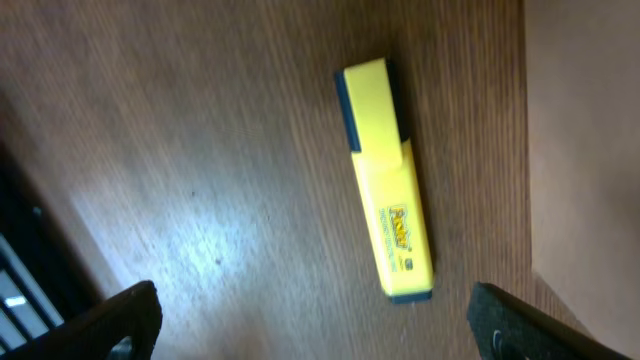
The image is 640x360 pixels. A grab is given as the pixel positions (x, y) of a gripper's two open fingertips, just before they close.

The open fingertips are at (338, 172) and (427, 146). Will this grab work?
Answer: Yes

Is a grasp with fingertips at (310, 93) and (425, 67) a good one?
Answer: No

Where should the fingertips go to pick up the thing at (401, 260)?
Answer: [[338, 201], [441, 181]]

